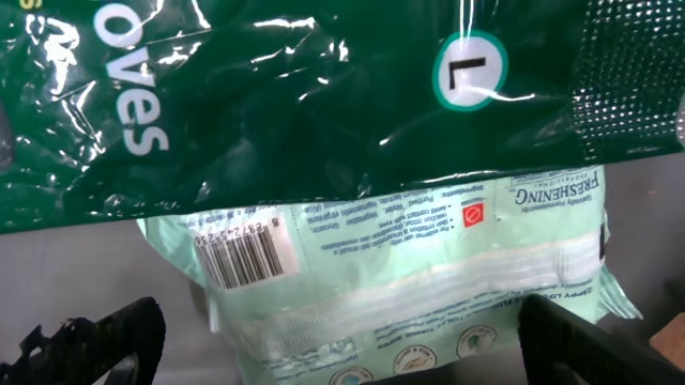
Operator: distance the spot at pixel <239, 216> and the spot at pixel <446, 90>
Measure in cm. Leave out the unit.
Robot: 5.7
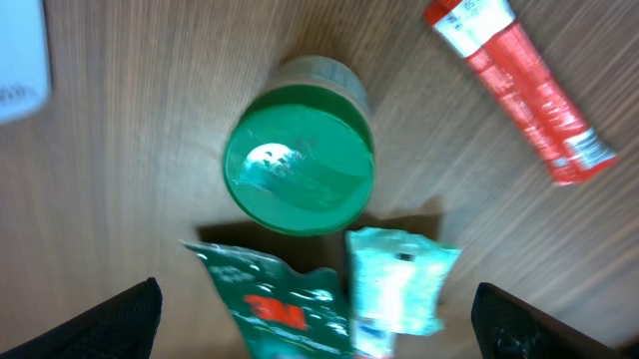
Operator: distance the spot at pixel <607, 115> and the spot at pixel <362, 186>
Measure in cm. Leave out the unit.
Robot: 17.1
